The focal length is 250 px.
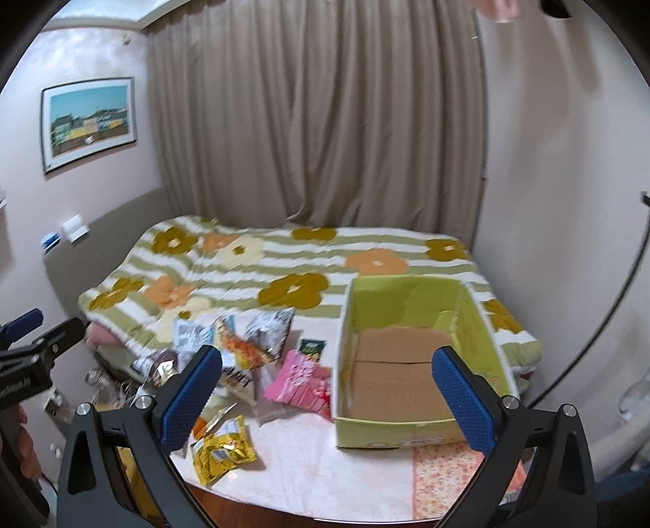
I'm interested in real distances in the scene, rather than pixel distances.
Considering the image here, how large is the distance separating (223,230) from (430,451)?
157.8 cm

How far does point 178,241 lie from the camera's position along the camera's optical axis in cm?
124.7

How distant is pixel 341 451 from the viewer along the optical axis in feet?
0.947

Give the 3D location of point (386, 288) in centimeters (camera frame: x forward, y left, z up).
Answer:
(48.5, -12.3, -2.4)

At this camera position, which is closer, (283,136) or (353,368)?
(353,368)

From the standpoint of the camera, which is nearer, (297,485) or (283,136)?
(297,485)

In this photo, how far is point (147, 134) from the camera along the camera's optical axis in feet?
3.831

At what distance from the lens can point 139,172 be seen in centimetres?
119.5

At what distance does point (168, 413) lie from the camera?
0.200ft

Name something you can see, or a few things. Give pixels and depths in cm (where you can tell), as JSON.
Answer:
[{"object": "small table", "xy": [325, 475], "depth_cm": 25.8}, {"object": "open cardboard box", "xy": [410, 431]}]

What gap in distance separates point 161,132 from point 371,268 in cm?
157.7

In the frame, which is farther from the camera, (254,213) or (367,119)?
(254,213)

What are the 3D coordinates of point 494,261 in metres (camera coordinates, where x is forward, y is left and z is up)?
(1.128, -0.926, 0.082)

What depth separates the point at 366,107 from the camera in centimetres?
116.3

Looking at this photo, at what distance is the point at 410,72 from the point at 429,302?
1.288m

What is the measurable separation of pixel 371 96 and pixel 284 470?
1.542 meters

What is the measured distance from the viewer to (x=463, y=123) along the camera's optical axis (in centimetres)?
108.1

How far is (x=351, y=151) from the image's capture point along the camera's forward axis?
4.230ft
